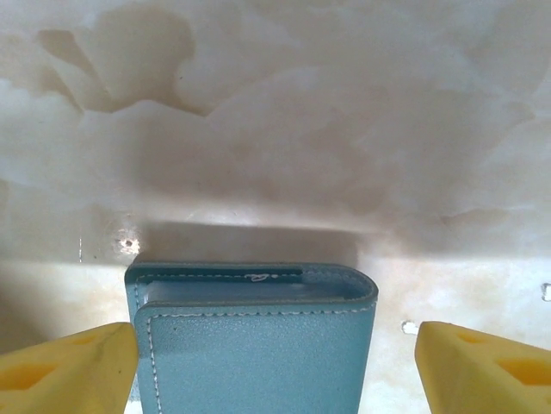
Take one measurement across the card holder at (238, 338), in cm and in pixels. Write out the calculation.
True size ≈ 6.8 cm
Opposite edges: (138, 338), (369, 338)
Size in the image = 369 - 138 = 231 px
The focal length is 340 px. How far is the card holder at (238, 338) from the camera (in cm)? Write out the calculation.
Distance = focal length · true size / size in the image = 340 · 6.8 / 231 = 10.0 cm
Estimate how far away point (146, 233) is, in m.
0.108
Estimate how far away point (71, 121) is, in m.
0.095
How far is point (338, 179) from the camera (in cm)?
10.3
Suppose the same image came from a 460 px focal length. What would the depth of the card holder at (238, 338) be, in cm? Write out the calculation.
Distance = focal length · true size / size in the image = 460 · 6.8 / 231 = 13.5 cm
